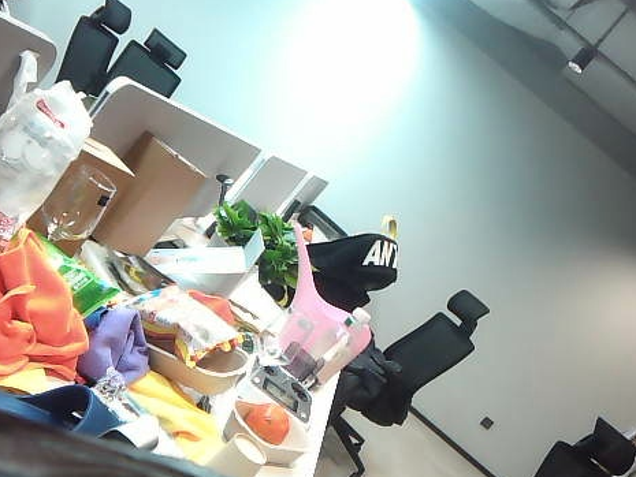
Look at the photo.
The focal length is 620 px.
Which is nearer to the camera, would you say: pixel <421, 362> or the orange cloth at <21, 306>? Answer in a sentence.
Of pixel <421, 362> and the orange cloth at <21, 306>, the one in front from the camera's view is the orange cloth at <21, 306>.
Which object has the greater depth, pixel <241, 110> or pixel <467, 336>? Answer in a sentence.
As for pixel <241, 110> and pixel <467, 336>, the farther away is pixel <241, 110>.
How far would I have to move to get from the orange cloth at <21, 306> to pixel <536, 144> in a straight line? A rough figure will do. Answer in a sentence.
The straight-line distance between the orange cloth at <21, 306> and pixel <536, 144> is 4.8 meters.
